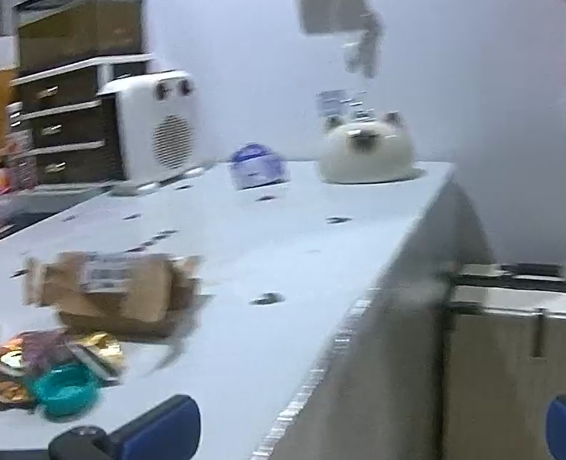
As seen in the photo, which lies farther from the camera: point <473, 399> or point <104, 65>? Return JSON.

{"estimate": "point <104, 65>"}

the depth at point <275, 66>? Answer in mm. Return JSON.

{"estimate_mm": 1165}

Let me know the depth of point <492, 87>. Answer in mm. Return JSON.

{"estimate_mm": 974}

